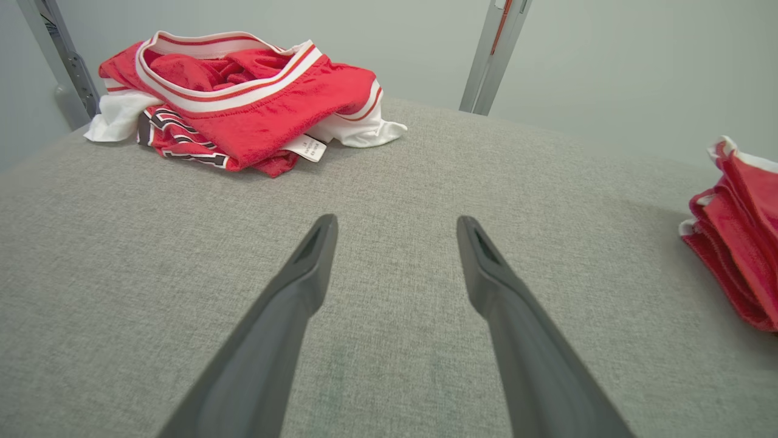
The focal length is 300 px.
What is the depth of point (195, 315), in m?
0.151
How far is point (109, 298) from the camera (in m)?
0.151
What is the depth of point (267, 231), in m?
0.194
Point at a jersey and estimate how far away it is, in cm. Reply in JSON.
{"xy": [244, 92], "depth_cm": 22.5}
